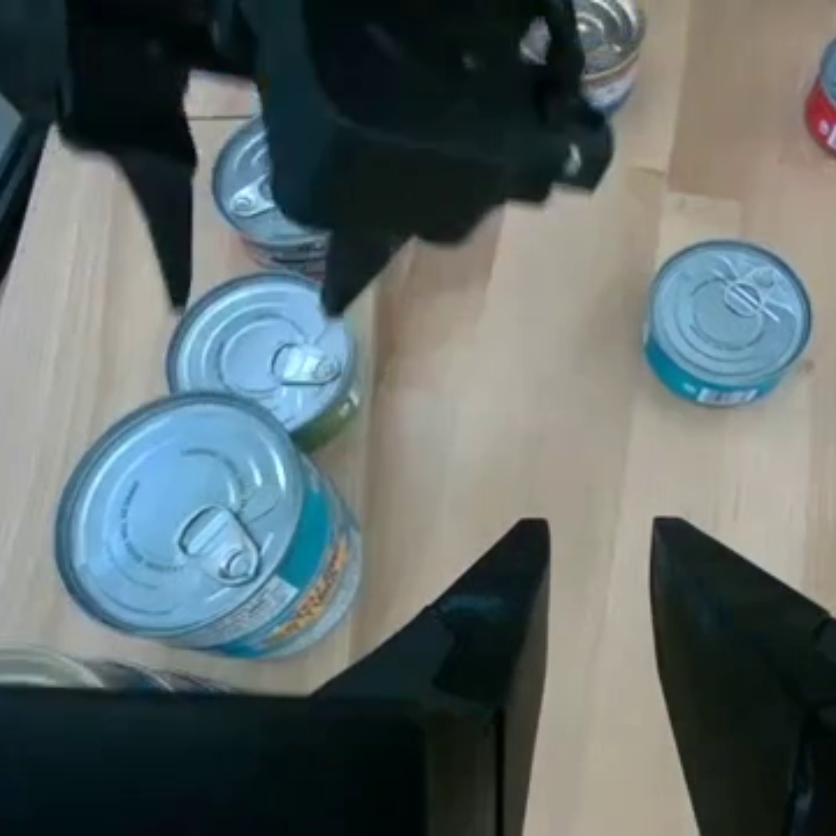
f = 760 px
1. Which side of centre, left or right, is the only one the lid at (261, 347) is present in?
left
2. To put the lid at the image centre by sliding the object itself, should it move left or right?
right
